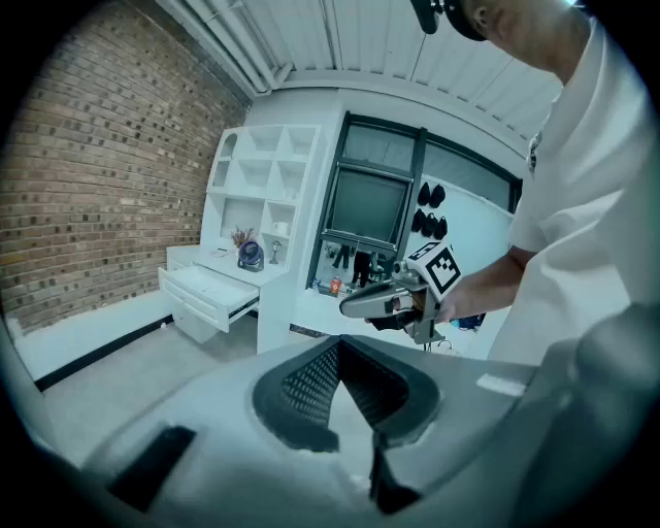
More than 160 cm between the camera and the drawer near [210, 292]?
No
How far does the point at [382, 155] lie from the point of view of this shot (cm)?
About 161.9 cm
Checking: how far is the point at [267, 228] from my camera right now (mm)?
About 1197 mm
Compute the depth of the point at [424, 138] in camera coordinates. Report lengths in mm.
About 1331 mm
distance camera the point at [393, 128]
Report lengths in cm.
About 147.7 cm
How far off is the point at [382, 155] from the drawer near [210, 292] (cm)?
About 214.9 cm
